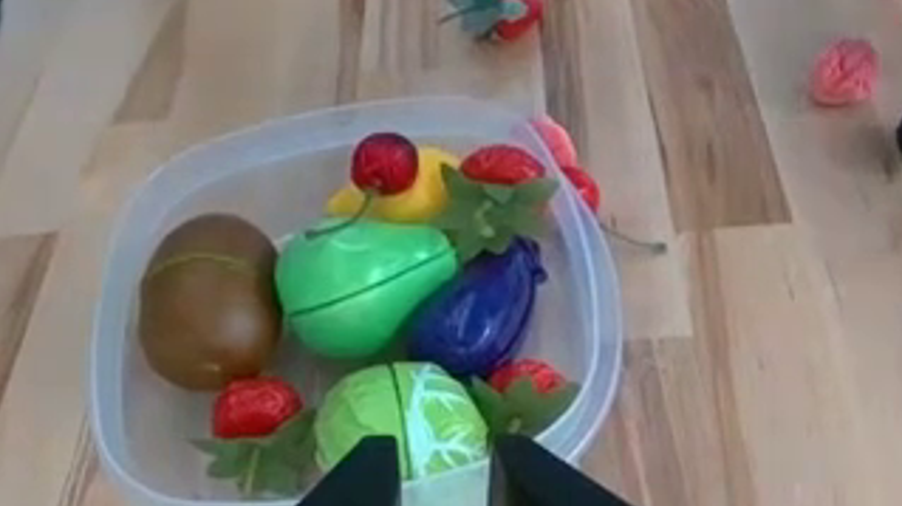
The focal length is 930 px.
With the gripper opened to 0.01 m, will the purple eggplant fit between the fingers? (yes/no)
No.
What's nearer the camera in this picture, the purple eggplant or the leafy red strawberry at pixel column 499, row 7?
The purple eggplant.
